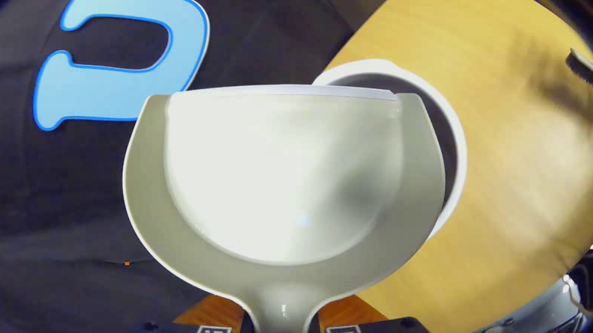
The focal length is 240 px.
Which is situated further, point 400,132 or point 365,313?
point 400,132

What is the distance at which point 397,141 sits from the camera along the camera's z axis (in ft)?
0.477

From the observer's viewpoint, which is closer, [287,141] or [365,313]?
[365,313]

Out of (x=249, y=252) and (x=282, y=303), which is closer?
(x=282, y=303)

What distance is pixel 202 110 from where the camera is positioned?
0.453ft

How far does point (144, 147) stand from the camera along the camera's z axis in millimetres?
121

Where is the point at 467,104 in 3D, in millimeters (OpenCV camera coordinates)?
(204, -90, 224)

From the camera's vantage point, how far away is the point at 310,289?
3.99 inches

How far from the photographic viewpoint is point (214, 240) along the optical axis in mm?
131

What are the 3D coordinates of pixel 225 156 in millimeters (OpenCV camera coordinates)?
(-42, -8, 139)

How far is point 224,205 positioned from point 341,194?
0.071 metres

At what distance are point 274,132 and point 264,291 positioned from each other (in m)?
0.100

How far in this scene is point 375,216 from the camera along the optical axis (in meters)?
0.142

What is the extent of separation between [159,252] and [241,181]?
0.066m

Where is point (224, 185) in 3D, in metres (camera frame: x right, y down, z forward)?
(-0.042, 0.012, 0.137)

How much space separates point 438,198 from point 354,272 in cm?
6.5

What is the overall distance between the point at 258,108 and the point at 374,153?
0.078m

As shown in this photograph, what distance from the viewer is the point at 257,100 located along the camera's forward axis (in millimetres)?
138

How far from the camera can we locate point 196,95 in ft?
0.451

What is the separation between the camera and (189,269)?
100mm

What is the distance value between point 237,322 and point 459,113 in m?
0.306
